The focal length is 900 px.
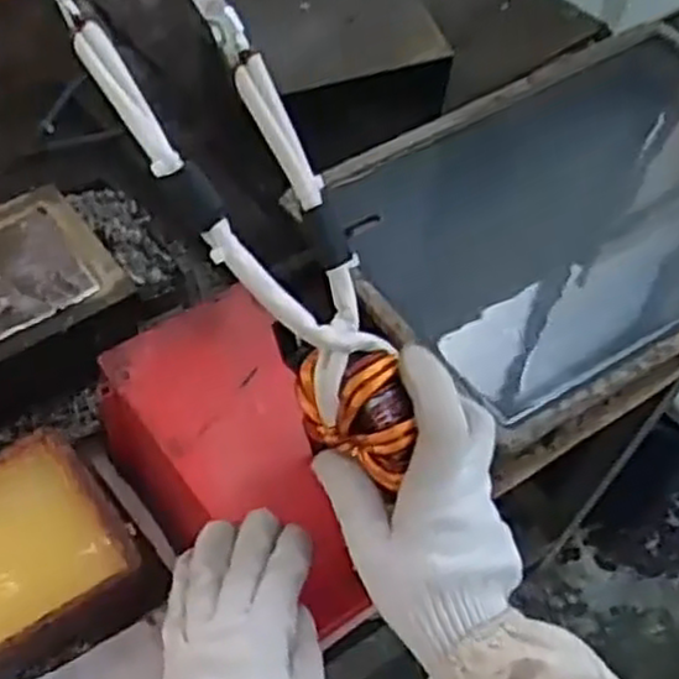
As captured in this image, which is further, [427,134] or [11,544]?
[427,134]

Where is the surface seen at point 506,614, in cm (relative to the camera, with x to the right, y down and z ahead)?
(8.3, 14.0, 46.4)

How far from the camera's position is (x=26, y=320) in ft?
2.14

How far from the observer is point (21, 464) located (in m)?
0.60

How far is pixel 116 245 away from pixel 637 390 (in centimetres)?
44.3

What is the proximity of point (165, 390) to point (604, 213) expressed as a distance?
0.70 metres

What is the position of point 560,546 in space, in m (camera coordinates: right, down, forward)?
(0.364, 0.352, 1.565)

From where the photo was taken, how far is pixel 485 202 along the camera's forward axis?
47.87 inches

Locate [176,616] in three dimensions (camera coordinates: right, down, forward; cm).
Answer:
(-9.1, 15.6, 48.8)

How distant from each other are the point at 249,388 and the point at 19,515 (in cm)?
17.7

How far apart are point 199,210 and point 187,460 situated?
202mm

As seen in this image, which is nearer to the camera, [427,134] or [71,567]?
[71,567]

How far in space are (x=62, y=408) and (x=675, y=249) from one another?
707 millimetres

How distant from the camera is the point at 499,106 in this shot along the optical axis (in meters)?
0.87

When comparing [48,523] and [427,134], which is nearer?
[48,523]

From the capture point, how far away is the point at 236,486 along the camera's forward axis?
560 millimetres

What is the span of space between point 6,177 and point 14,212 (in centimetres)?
13.9

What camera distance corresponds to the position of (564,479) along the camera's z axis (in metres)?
1.36

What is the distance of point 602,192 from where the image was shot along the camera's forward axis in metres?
1.12

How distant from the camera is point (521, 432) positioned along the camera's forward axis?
0.66 metres

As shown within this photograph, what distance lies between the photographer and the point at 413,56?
91.9 cm
